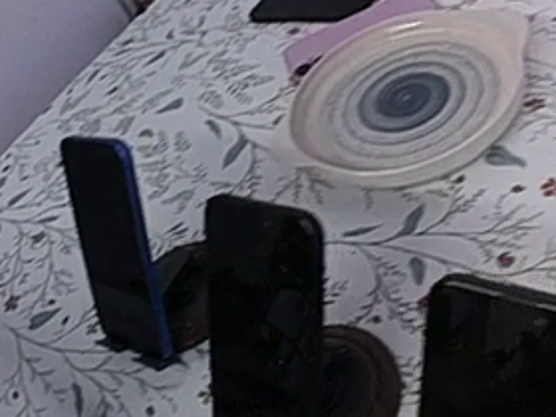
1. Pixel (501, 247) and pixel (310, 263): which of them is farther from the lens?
pixel (501, 247)
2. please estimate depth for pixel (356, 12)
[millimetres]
628 millimetres
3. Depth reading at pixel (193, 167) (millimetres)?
576 millimetres
